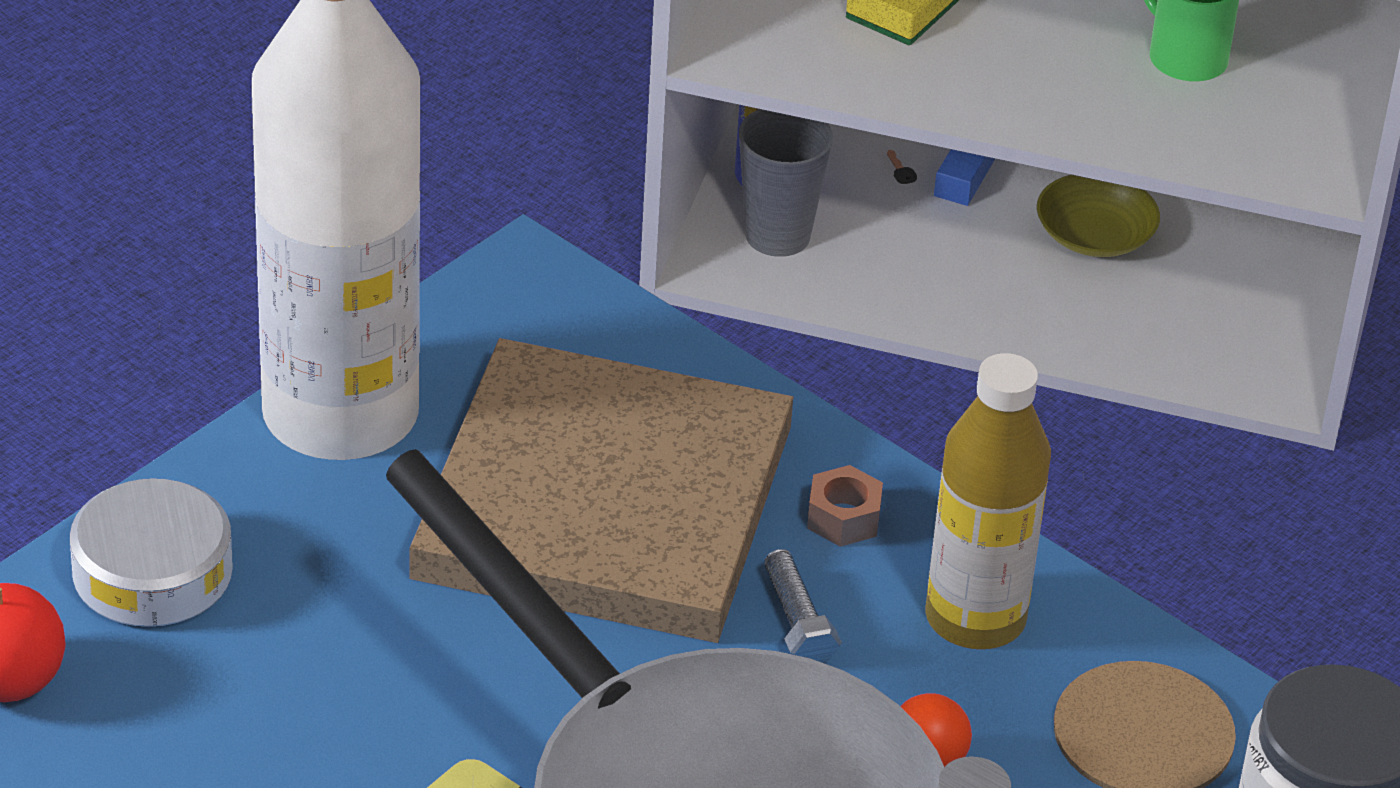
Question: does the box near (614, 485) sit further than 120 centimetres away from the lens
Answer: yes

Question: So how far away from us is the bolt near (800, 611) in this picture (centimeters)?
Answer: 217 centimetres

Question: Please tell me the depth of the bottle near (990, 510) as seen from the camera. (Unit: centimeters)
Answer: 212 centimetres

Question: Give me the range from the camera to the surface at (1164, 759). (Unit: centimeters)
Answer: 213 centimetres

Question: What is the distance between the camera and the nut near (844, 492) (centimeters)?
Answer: 226 centimetres

